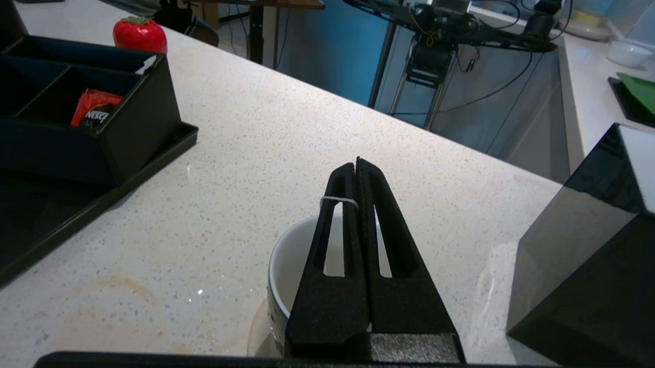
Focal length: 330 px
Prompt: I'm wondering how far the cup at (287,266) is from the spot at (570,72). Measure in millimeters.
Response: 956 mm

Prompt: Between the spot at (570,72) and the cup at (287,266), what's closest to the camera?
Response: The cup at (287,266)

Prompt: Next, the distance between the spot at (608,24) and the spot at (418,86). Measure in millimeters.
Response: 788 mm

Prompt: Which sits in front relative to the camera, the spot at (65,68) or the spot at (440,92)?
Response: The spot at (65,68)

